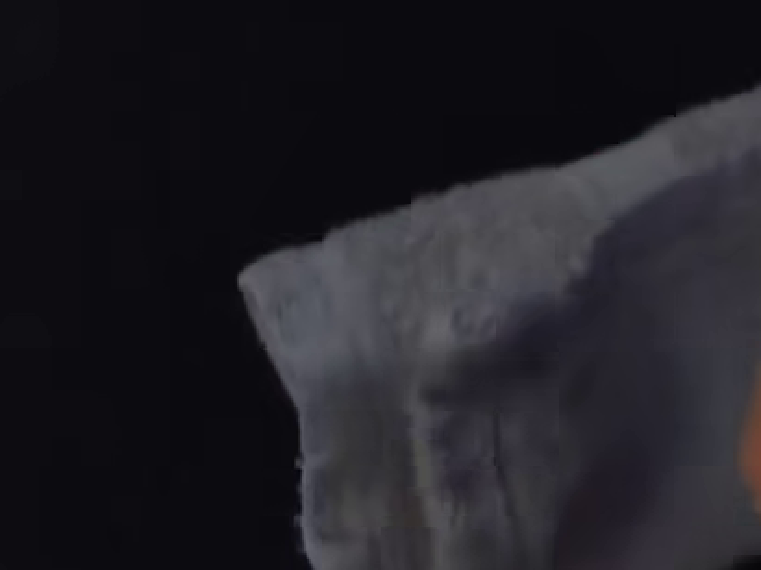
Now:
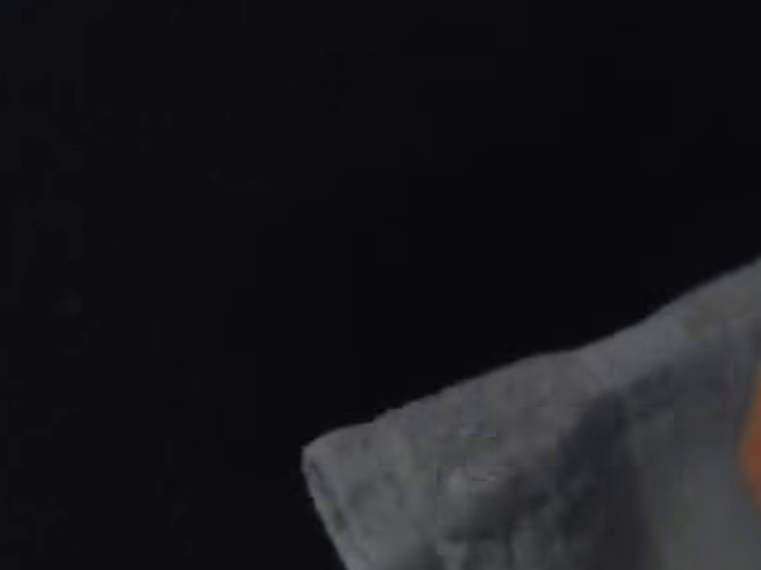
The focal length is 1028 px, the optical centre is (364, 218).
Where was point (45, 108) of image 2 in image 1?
out of view
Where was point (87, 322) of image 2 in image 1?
[74, 158]
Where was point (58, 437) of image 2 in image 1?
[42, 283]
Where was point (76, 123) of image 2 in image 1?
out of view
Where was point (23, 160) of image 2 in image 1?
out of view
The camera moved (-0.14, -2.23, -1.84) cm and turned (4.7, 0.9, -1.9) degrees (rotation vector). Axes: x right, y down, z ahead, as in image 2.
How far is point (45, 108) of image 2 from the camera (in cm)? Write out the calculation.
In image 1: out of view, so can't triangulate
Depth ≈ 25.3 cm
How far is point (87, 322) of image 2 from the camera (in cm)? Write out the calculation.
In image 1: (74, 158)
Lens distortion: too large to triangulate
Depth ≈ 23.4 cm
